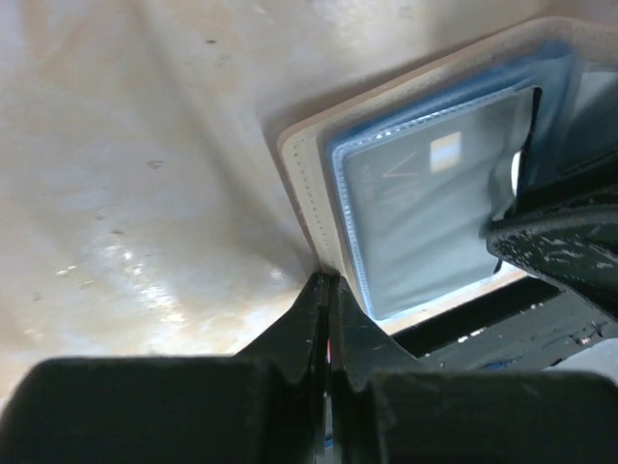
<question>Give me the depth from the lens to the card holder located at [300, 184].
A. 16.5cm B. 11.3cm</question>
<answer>B. 11.3cm</answer>
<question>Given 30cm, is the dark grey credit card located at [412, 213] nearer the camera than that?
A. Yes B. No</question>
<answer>A. Yes</answer>
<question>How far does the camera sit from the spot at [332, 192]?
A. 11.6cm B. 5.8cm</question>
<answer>A. 11.6cm</answer>
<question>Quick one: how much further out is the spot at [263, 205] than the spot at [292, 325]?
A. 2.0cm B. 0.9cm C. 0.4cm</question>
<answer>A. 2.0cm</answer>
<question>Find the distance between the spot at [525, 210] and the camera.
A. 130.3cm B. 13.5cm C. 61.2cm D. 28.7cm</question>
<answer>B. 13.5cm</answer>
